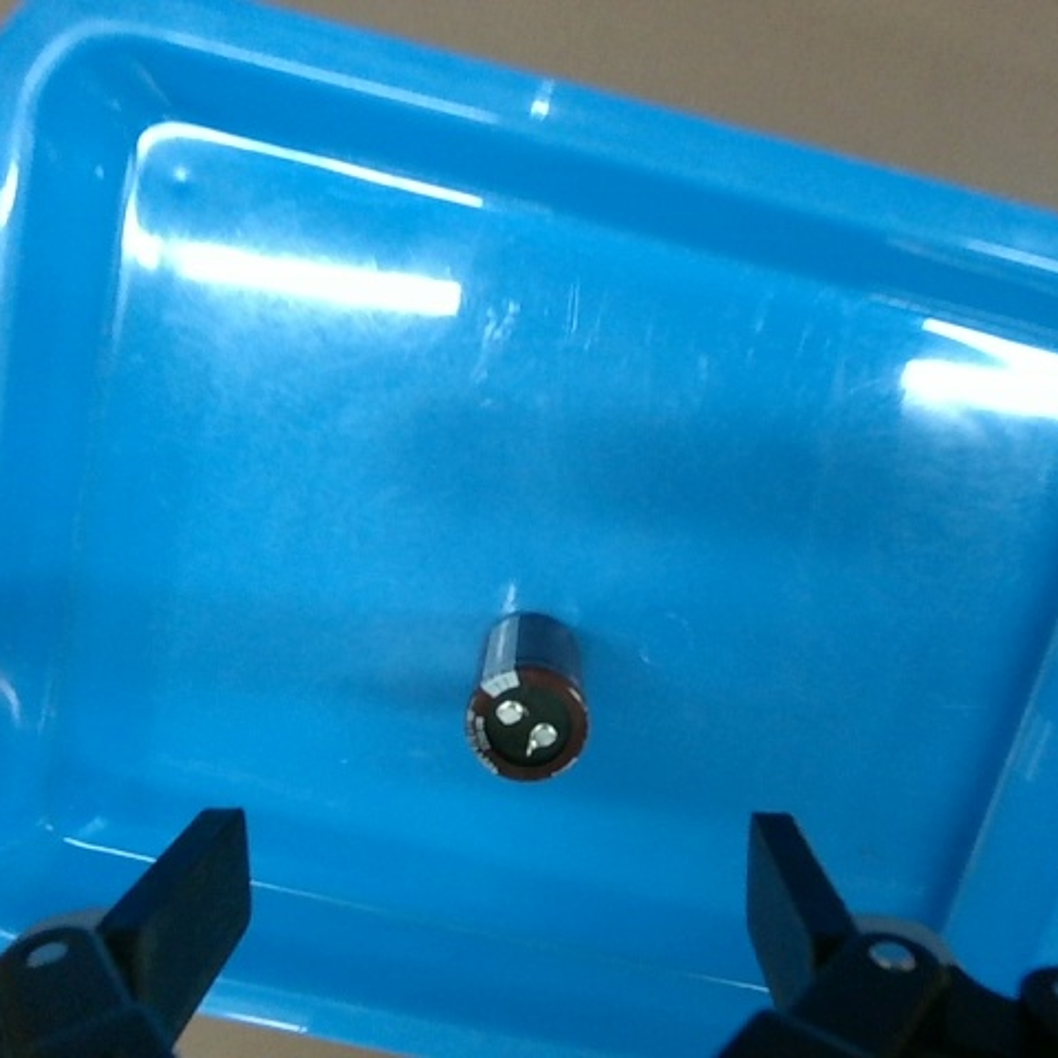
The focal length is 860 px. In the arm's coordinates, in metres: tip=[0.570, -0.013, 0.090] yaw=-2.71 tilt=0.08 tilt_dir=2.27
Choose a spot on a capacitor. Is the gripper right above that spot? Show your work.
Capacitor: pixel (530, 702)
Spot straight below the gripper: (505, 761)
Error right in the image: about 0.006 m
Error up in the image: about 0.016 m
Image right, in the arm's axes = (cos(yaw), sin(yaw)) = (cos(-2.71), sin(-2.71)) = (-0.908, -0.418)
Image up, in the arm's axes = (-sin(yaw), cos(yaw)) = (0.418, -0.908)
Move = error right * image right + error up * image up = 0.006 * (-0.908, -0.418) + 0.016 * (0.418, -0.908) = (0.001, -0.017) m
Target = tip + move = (0.570, -0.013) + (0.001, -0.017) = (0.571, -0.030) m
Length of the move = sqrt(0.001^2 + (-0.017)^2) = 0.017 m
Lined up (within 0.02 m)? 0.017 < 0.02, so yes
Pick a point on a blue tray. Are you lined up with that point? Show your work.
Blue tray: pixel (38, 441)
Spot straight below the gripper: (505, 761)
Error right in the image: about -0.122 m
Error up in the image: about 0.079 m
Image right, in the arm's axes = (cos(yaw), sin(yaw)) = (cos(-2.71), sin(-2.71)) = (-0.908, -0.418)
Image up, in the arm's axes = (-sin(yaw), cos(yaw)) = (0.418, -0.908)
Move = error right * image right + error up * image up = -0.122 * (-0.908, -0.418) + 0.079 * (0.418, -0.908) = (0.144, -0.021) m
Target = tip + move = (0.570, -0.013) + (0.144, -0.021) = (0.714, -0.034) m
Length of the move = sqrt(0.144^2 + (-0.021)^2) = 0.146 m
Lined up (within 0.02 m)? 0.146 >= 0.02, so no
